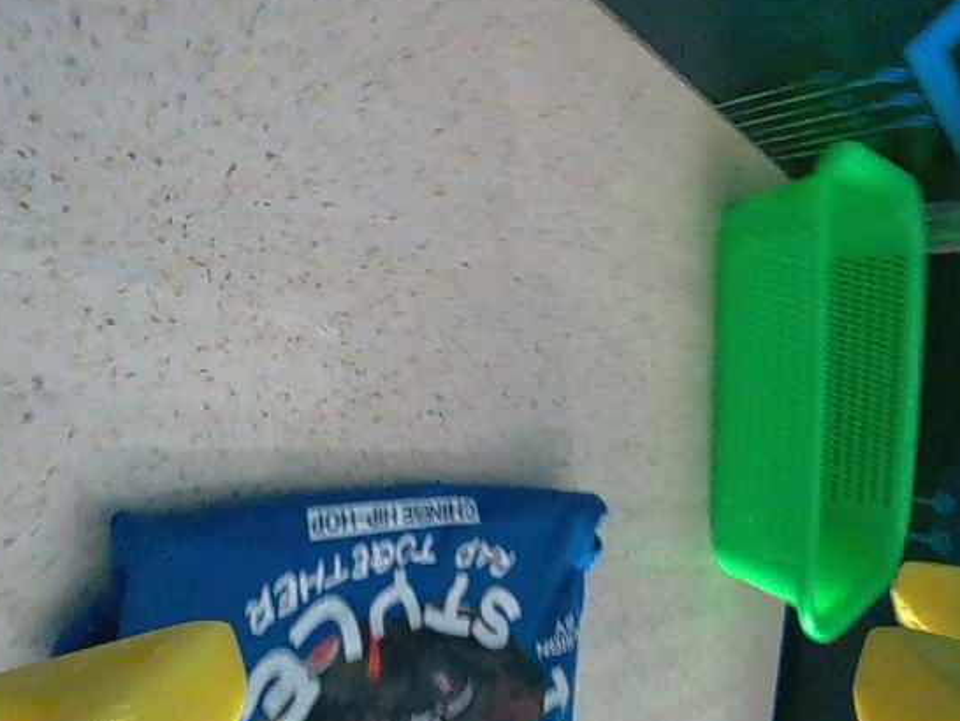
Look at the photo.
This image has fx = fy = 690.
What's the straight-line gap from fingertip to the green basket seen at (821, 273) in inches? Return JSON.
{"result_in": 17.1}
